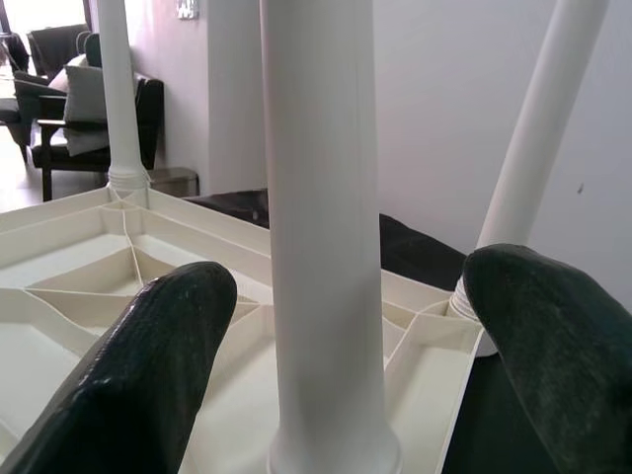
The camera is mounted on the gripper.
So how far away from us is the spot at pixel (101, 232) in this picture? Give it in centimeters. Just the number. 42.8
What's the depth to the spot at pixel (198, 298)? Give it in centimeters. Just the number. 8.1
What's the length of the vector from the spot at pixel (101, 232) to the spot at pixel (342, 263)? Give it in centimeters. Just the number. 40.6
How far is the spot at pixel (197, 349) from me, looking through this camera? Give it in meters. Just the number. 0.077
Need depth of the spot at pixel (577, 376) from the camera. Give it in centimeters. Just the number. 6.2
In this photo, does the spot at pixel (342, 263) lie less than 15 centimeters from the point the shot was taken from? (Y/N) Y.
